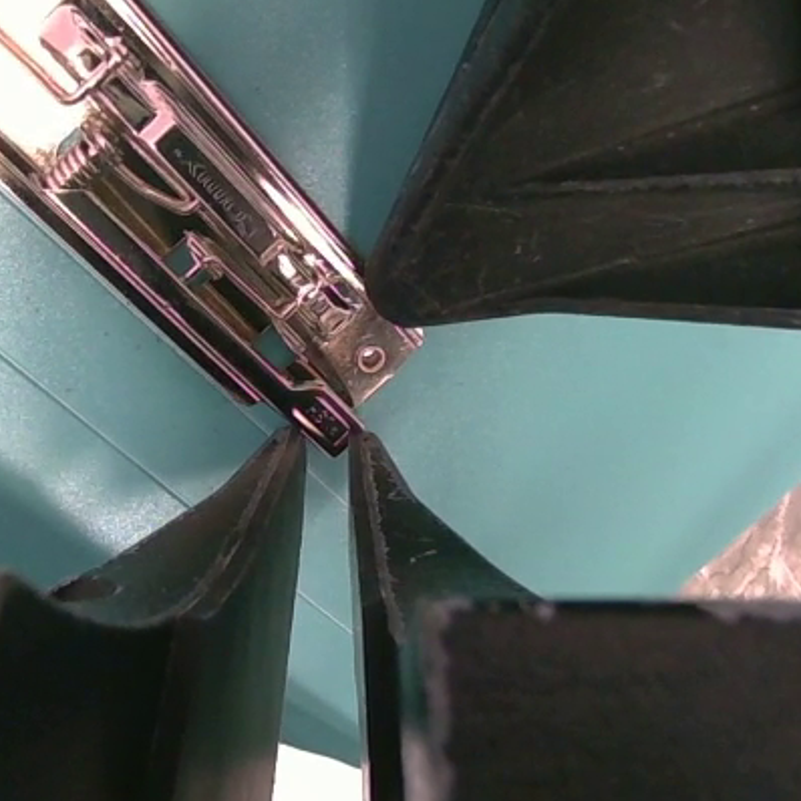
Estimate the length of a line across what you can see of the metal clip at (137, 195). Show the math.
Physical size: about 3.4 cm
Opposite edges: (75, 252), (232, 111)
Apparent size = sqrt((232 - 75)^2 + (252 - 111)^2) = 211 px
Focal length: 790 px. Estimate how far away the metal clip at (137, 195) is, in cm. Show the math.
Depth = focal length * physical size / apparent size = 790 * 3.4 / 211 = 12.7 cm
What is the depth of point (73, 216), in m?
0.126
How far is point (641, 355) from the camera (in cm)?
16.9
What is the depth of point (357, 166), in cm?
13.7
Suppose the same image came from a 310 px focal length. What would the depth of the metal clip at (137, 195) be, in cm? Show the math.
Depth = focal length * physical size / apparent size = 310 * 3.4 / 211 = 5.0 cm
